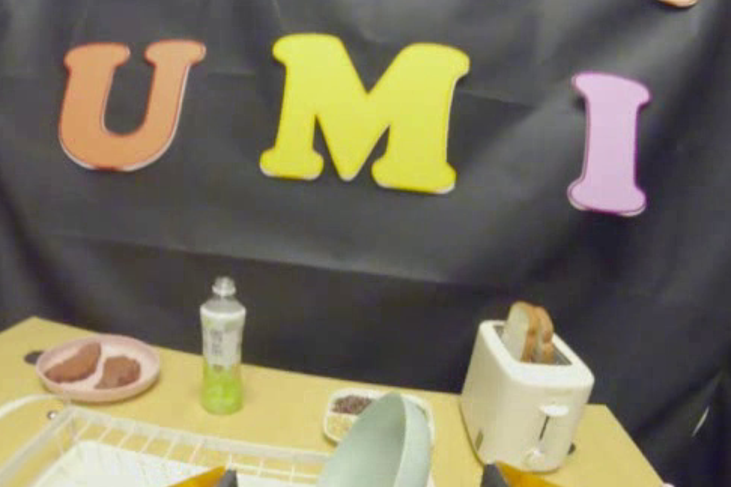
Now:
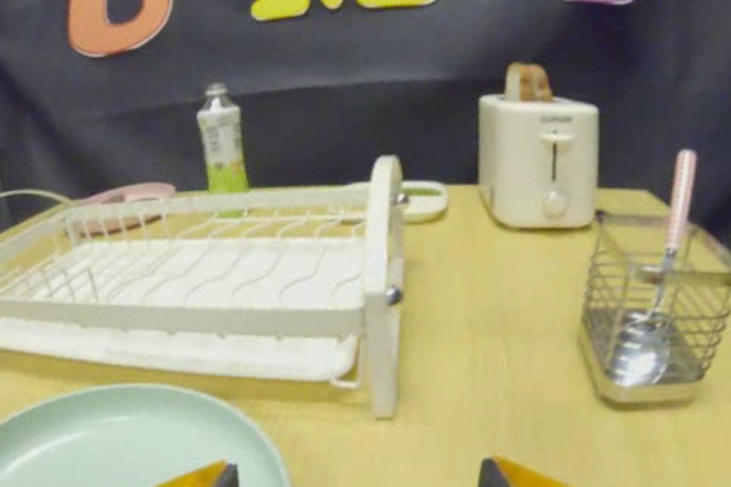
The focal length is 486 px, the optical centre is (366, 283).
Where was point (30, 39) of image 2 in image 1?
[17, 118]
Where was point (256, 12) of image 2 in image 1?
[265, 164]
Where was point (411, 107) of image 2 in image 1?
[399, 302]
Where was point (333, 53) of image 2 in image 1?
[335, 230]
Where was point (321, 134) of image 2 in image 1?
[305, 315]
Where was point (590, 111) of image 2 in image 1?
[587, 383]
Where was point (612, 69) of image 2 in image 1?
[599, 275]
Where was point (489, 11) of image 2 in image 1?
[501, 211]
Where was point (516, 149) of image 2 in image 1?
[514, 411]
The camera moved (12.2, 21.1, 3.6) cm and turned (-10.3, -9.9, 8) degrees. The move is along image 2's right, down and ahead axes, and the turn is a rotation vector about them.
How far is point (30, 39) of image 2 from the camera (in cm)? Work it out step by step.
Same point in image 1: (17, 118)
Lens distortion: too large to triangulate
Depth by eye ≈ 77.6 cm
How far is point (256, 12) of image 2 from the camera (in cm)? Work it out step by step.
Same point in image 1: (265, 164)
Lens distortion: too large to triangulate
Depth by eye ≈ 73.2 cm
